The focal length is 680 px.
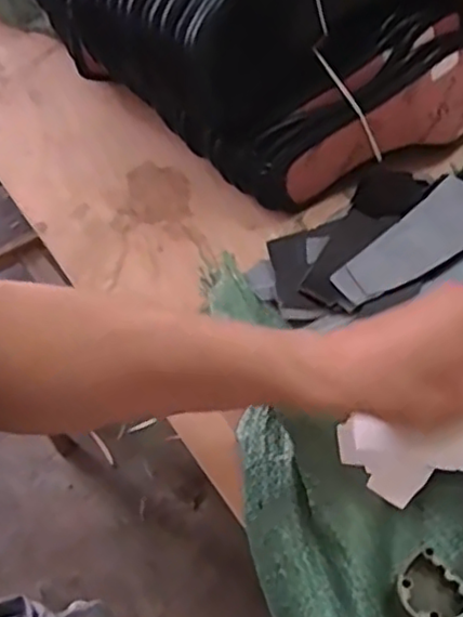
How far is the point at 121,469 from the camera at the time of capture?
124.5 cm

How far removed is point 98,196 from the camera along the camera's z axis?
60.6 centimetres

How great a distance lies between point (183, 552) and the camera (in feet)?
3.787

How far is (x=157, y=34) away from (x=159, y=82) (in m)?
0.047

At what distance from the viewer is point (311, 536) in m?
0.389

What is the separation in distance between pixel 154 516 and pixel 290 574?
0.847 meters

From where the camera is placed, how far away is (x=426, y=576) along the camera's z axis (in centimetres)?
36.6

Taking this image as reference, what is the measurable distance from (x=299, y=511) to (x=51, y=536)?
36.33 inches

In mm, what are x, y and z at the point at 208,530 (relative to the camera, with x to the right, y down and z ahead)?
(-41, 389, 1155)

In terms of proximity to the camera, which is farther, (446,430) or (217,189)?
(217,189)

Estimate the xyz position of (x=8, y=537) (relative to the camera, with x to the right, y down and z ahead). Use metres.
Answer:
(-0.400, 0.414, 1.222)

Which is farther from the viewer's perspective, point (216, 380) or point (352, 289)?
point (352, 289)

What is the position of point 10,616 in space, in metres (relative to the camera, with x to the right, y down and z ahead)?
(-0.164, 0.229, 0.496)

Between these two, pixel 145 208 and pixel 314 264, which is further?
pixel 145 208

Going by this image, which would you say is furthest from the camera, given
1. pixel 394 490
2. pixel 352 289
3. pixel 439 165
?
pixel 439 165

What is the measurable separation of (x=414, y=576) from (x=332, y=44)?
15.35 inches

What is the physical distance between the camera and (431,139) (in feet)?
1.827

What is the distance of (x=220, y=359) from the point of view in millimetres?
355

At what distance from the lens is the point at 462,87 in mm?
544

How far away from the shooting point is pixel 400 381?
0.341 metres

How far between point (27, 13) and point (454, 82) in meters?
0.441

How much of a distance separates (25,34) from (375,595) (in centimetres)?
63.4

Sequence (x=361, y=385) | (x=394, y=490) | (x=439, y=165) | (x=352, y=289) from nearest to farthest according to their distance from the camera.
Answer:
(x=361, y=385) → (x=394, y=490) → (x=352, y=289) → (x=439, y=165)
